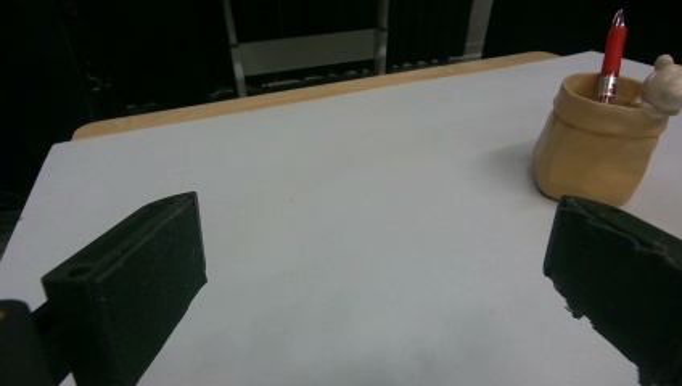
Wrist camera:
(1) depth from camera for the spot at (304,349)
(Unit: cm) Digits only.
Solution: 17.6
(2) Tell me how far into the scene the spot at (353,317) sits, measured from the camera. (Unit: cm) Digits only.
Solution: 19.0
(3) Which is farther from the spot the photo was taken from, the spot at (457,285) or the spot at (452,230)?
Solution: spot at (452,230)
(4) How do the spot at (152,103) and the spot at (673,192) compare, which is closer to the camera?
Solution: spot at (673,192)
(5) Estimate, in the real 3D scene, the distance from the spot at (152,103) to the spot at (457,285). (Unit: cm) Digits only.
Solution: 186.3
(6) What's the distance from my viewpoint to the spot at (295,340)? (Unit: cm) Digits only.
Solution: 18.0
